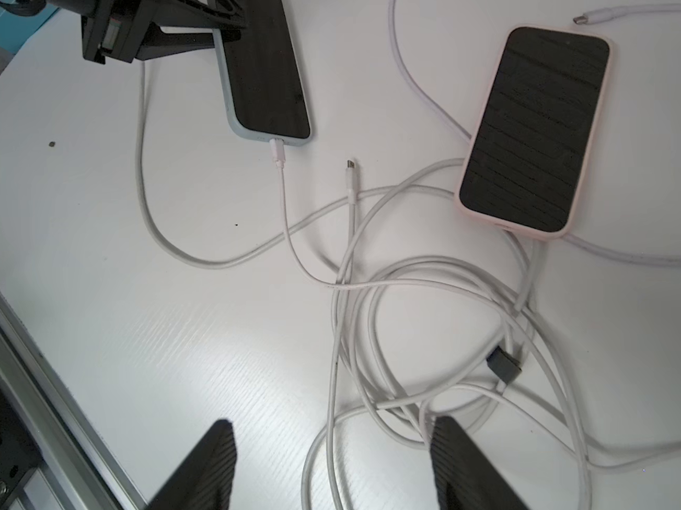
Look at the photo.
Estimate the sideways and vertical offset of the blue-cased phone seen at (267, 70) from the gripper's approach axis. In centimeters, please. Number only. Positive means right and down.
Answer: (-6.2, -7.4)
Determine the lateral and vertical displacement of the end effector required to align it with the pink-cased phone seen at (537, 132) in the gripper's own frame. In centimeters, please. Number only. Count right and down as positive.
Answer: (14.5, -3.9)
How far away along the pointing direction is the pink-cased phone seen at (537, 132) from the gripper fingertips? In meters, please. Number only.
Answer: 0.201
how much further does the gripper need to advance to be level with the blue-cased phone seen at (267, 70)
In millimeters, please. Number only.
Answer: 270
